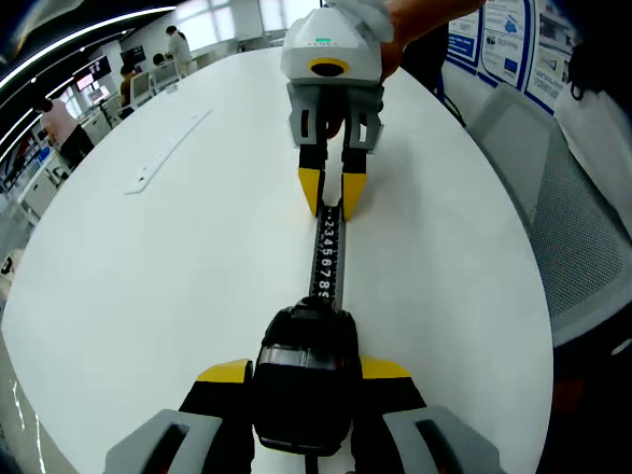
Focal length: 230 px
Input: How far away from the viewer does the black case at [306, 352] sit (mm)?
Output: 89
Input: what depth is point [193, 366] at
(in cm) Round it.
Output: 15
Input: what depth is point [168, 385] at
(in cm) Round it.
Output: 14
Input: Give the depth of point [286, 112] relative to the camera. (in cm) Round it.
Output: 40
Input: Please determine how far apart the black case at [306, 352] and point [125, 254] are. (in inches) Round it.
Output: 11
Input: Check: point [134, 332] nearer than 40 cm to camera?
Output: Yep.
